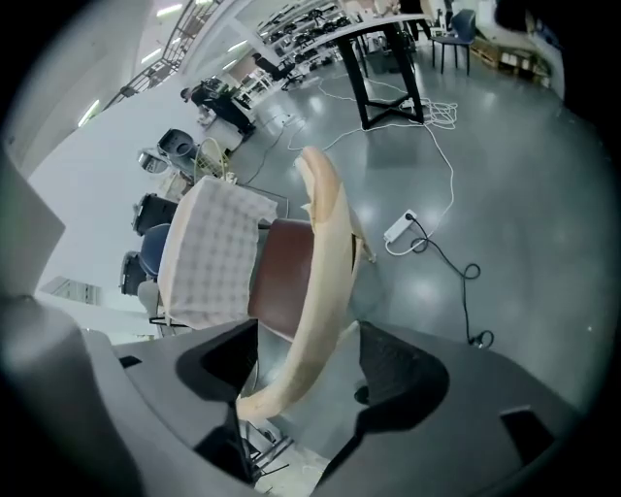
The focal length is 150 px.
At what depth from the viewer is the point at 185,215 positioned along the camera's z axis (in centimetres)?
52.9

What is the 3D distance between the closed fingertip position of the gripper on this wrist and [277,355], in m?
0.995

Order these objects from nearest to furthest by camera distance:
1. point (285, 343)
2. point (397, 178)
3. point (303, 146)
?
point (397, 178), point (285, 343), point (303, 146)

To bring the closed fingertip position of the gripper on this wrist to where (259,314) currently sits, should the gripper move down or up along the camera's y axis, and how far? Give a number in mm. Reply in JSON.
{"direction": "down", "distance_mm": 161}

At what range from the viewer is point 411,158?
70.4 centimetres

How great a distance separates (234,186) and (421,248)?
924 mm

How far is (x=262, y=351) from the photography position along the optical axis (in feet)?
2.991

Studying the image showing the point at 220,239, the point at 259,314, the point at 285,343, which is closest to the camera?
the point at 259,314

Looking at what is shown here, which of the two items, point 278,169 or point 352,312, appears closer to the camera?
point 352,312

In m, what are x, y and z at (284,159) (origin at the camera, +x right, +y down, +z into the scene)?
(-0.234, -0.959, 1.371)

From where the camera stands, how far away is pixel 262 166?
1.581 metres

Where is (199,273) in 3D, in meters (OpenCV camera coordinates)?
(-0.453, 0.090, 0.533)

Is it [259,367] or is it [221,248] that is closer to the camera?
[221,248]

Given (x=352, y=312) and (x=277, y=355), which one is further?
(x=277, y=355)

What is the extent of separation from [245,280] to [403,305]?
779 millimetres

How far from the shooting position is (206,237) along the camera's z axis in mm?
548

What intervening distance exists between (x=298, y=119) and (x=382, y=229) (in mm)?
1860

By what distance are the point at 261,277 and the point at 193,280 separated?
311 millimetres

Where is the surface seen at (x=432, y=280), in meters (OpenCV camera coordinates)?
(0.561, 0.127, 0.536)

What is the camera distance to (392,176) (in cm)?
74.7

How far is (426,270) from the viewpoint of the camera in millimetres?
559

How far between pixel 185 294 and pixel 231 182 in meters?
0.619

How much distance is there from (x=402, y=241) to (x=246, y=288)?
0.827 m

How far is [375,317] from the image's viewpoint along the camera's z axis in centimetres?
61.9

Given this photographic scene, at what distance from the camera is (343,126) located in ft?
3.528

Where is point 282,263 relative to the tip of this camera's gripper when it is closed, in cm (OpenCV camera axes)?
(-7.1, -1.5, 35.8)

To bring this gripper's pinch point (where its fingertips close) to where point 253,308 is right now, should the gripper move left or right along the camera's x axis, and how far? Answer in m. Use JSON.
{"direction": "left", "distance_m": 0.182}
